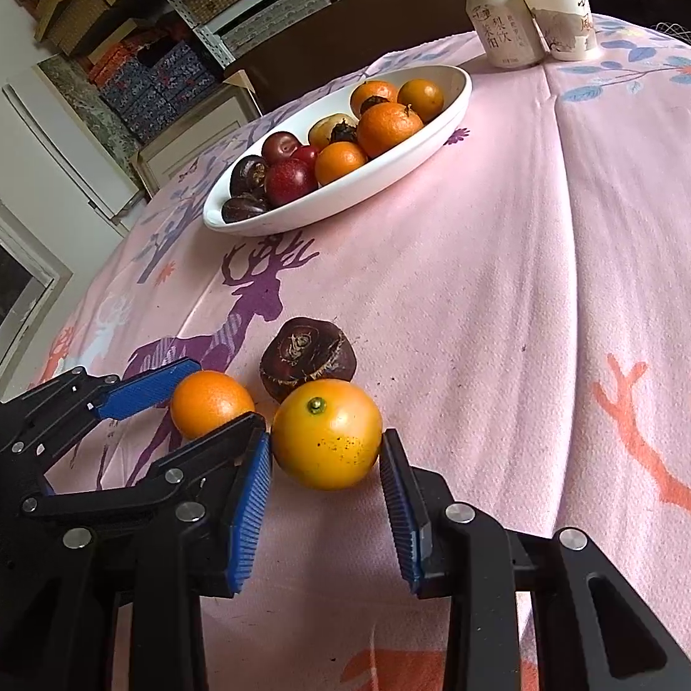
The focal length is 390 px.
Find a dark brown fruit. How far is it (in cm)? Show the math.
Pixel: (308, 349)
Opposite edges: (260, 368), (348, 340)
Span in the image = √((348 − 260)² + (368 − 340)²) = 92 px
Real span ≈ 4.1 cm
Distance from the camera = focal length × real span ÷ span in the image = 390 × 4.1 ÷ 92 = 17.4 cm
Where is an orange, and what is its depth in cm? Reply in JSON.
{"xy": [325, 429], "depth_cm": 10.7}
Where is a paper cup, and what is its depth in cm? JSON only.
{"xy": [503, 41], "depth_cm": 25.7}
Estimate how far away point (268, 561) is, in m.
0.127
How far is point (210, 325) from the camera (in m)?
0.256
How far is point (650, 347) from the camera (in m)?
0.097
